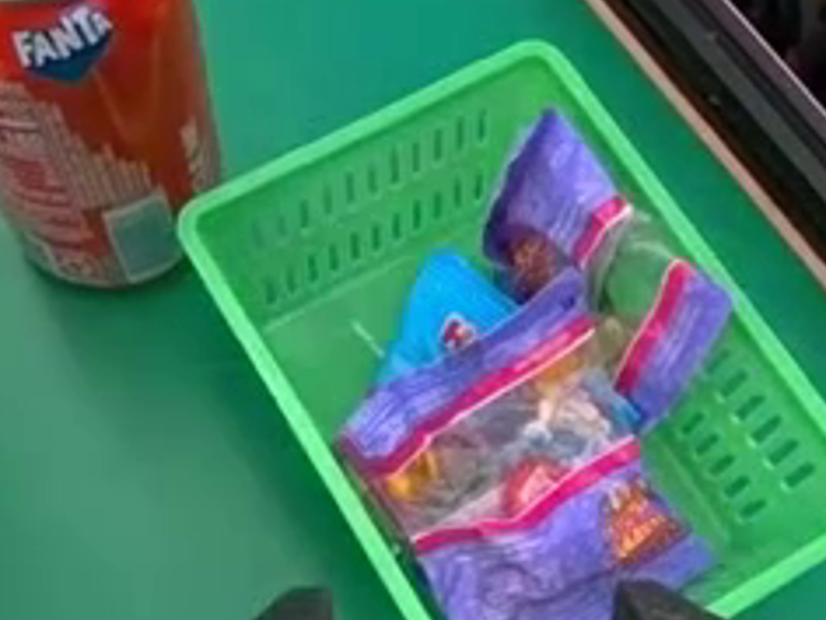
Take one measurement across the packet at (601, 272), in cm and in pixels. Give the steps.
Real span ≈ 7.1 cm
Opposite edges: (507, 173), (695, 371)
Span in the image = √((695 - 507)² + (371 - 173)²) = 273 px
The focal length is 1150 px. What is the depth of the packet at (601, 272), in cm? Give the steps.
Depth = focal length × real span / span in the image = 1150 × 7.1 / 273 = 29.9 cm
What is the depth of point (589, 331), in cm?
29.1
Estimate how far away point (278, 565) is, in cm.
31.2
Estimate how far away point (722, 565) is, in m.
0.30
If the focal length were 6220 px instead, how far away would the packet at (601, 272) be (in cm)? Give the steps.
Depth = focal length × real span / span in the image = 6220 × 7.1 / 273 = 161.8 cm
